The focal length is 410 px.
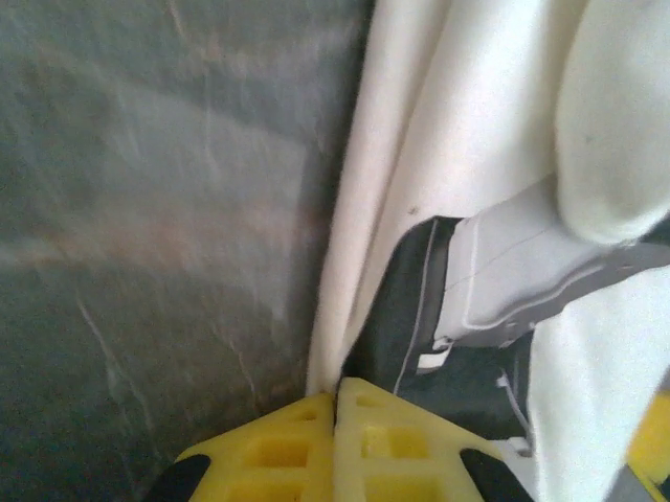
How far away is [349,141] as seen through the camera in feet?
0.279

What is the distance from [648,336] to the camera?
15.2 cm

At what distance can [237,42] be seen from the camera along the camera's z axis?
6.8 centimetres

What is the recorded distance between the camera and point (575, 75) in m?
0.110

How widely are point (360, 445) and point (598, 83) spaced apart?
0.373 ft

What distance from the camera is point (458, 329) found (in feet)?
0.343

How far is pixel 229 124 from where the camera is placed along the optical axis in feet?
0.230

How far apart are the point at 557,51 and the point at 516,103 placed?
0.019m

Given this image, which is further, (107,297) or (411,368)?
(411,368)

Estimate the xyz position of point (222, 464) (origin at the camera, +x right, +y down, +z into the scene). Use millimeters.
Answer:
(-16, 33, 63)

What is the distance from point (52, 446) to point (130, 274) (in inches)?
1.14

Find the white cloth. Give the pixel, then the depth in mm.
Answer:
[471,105], 92 mm

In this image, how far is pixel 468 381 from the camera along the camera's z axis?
0.360 feet

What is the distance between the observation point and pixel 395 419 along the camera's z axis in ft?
0.232

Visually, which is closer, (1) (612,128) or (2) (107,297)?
(2) (107,297)

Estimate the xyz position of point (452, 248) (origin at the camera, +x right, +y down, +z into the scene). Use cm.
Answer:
(3.0, -0.1, 10.1)

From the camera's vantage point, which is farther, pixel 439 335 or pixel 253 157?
pixel 439 335

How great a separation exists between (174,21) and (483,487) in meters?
0.081
